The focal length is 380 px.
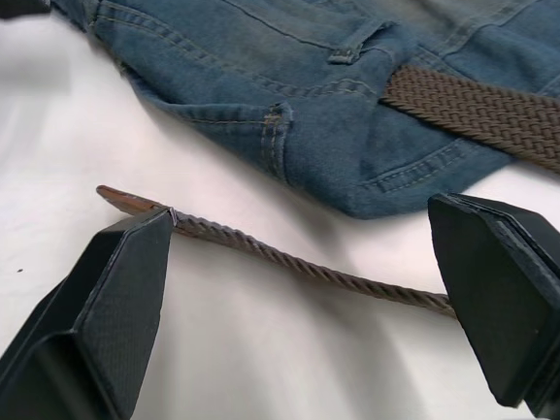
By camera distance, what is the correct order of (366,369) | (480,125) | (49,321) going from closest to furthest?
(49,321) → (366,369) → (480,125)

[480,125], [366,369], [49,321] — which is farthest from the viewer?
[480,125]

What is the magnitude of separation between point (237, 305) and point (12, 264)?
0.104 m

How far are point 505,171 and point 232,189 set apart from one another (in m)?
0.128

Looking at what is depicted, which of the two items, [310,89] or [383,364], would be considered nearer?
[383,364]

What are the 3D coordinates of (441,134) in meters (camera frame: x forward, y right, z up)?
(0.175, 0.076, 0.036)

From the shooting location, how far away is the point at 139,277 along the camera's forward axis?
79mm

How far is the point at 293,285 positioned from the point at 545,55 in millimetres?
189

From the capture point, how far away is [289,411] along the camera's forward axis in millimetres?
126

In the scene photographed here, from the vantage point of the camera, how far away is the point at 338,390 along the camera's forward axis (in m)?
0.129

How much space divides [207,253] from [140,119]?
0.348 feet

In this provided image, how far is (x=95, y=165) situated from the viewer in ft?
0.659

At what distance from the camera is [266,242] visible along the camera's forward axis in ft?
0.527

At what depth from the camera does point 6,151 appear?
0.702 feet

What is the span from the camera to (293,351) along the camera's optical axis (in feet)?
0.449

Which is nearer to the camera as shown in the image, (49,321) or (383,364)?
(49,321)

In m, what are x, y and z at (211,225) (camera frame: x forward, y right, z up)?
(0.150, -0.028, -0.006)

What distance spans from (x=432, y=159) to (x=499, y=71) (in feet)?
0.262

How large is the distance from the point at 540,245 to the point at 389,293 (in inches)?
2.79

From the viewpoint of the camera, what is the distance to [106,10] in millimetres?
239

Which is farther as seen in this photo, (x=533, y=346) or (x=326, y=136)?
(x=326, y=136)

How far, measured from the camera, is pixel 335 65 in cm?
20.5

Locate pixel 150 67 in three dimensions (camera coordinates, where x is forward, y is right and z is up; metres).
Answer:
(0.220, -0.077, 0.085)
